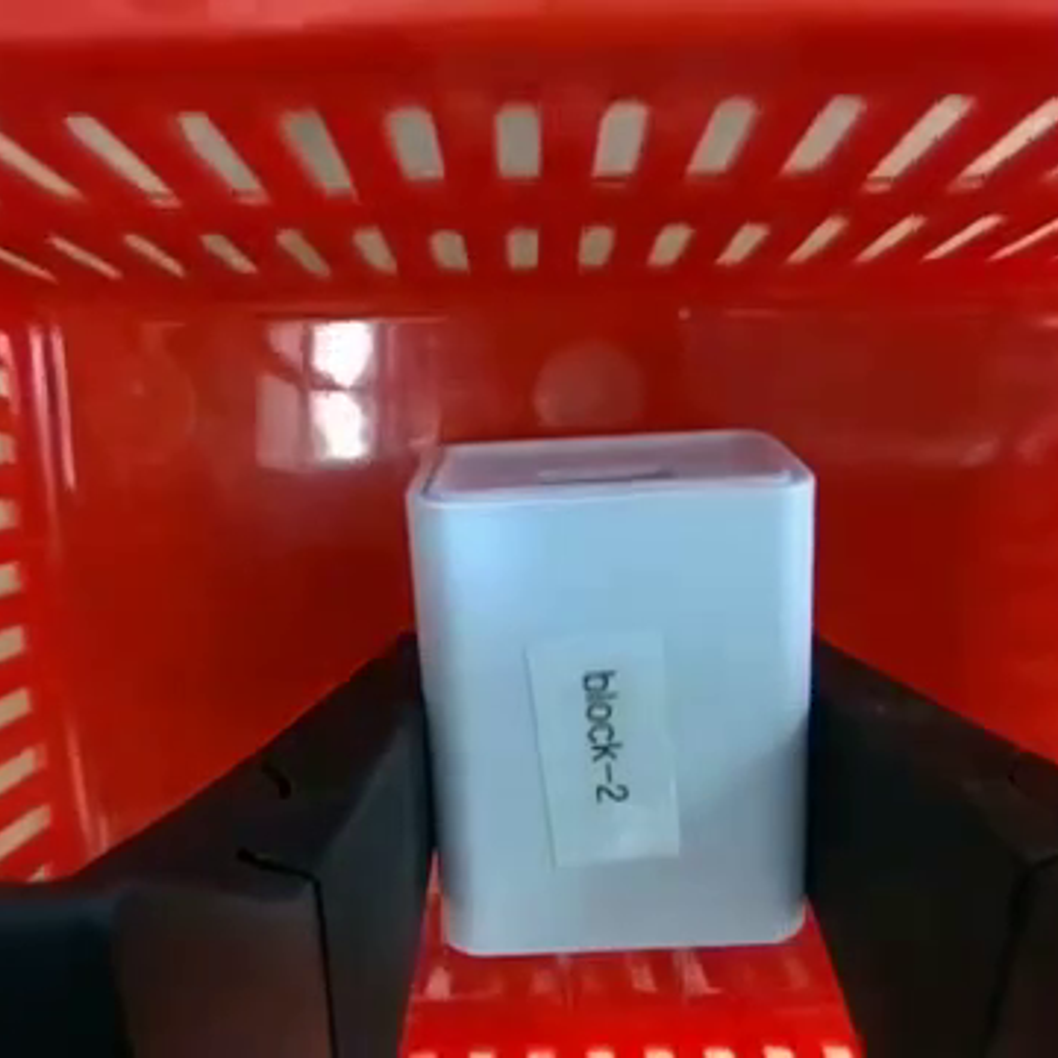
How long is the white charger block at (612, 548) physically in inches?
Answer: 2.0in.
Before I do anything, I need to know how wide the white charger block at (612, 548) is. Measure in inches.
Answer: 1.4in.
